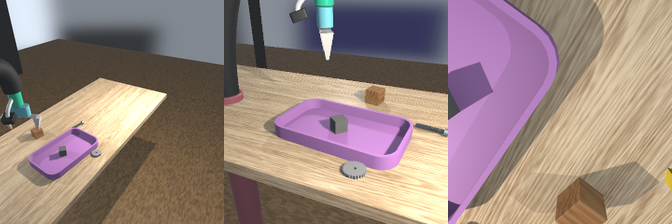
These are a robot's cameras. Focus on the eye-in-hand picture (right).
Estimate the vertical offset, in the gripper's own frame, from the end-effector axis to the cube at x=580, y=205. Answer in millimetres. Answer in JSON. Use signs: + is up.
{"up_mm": -119}
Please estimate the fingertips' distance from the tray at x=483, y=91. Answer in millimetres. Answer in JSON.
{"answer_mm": 171}
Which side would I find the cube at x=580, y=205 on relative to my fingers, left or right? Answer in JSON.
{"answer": "right"}
